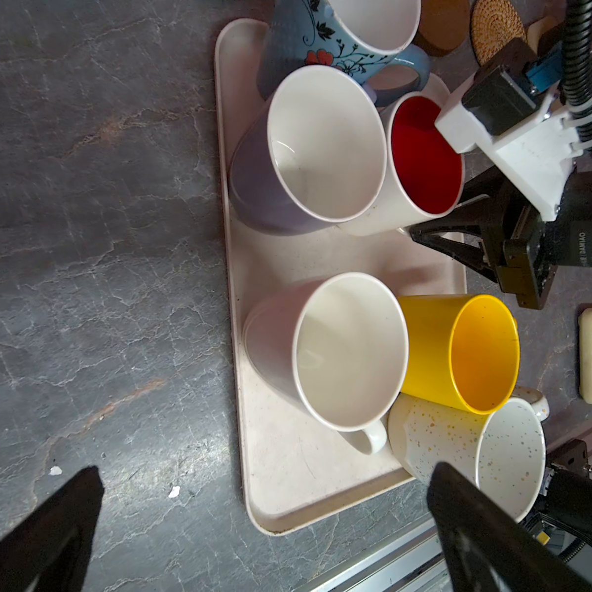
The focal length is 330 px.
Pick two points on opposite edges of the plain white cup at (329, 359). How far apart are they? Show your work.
Physical size ≈ 8.3 cm
Edges: (297, 407), (383, 283)
Apparent size = √((383 − 297)² + (407 − 283)²) = 151 px
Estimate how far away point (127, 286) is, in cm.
23.3
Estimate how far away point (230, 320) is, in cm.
26.4
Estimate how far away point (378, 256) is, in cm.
32.8
